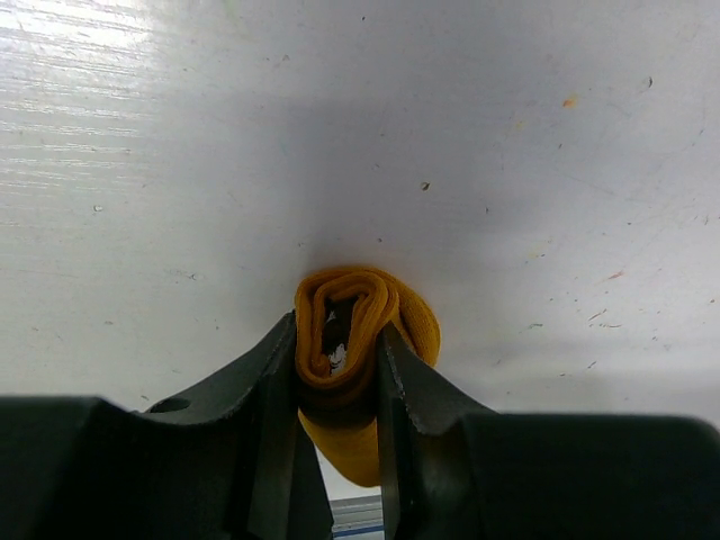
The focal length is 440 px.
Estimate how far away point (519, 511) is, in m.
0.030
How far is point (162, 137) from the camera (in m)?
0.102
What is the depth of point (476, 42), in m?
0.099
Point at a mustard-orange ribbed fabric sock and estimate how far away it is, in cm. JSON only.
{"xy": [343, 438], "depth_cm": 14.4}
